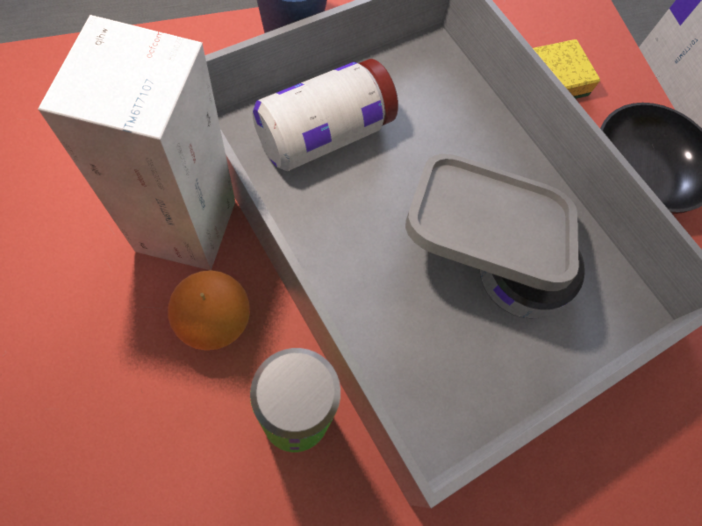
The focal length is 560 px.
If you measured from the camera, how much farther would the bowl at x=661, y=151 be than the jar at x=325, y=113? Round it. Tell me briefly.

Around 0.09 m, I think.

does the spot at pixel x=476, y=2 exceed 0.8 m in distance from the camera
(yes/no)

No

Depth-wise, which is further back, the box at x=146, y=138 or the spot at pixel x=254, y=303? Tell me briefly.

The spot at pixel x=254, y=303, by depth.

